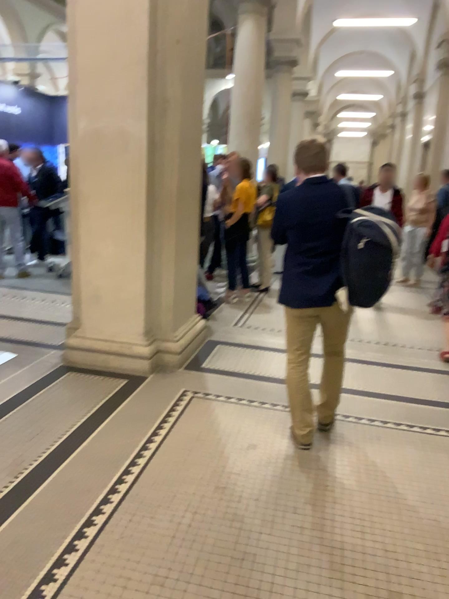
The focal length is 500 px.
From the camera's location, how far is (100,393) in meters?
3.46

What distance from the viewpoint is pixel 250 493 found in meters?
2.44

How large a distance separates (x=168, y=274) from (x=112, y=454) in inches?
61.7

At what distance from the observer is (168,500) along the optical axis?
2352 mm

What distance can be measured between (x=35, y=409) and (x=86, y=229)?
1.37m

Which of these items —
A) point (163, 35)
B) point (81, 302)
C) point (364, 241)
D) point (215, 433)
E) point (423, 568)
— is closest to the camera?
point (423, 568)

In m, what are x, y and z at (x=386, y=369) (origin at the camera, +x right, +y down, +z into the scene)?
(1.33, 0.60, 4.17)

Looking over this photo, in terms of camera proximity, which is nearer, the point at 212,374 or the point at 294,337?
the point at 294,337

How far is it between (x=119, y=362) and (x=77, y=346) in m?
0.37

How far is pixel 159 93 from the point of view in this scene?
11.7ft

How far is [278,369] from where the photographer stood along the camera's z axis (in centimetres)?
402

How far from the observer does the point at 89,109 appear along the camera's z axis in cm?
357

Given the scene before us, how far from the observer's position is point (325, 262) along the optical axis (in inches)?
105

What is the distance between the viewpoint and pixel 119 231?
3719 millimetres

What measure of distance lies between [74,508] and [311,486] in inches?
44.8

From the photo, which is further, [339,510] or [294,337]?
[294,337]

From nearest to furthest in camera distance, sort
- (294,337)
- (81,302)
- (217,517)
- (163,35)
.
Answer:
(217,517) < (294,337) < (163,35) < (81,302)

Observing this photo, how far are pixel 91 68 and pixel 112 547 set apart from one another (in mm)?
3032

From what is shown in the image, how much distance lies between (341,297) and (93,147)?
7.02 feet

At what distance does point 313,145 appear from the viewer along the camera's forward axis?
267cm

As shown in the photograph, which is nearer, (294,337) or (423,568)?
(423,568)

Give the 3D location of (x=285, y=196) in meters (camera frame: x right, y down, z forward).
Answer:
(0.32, -0.54, 2.69)

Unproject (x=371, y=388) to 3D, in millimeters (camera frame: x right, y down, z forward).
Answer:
(1099, 681, 3775)
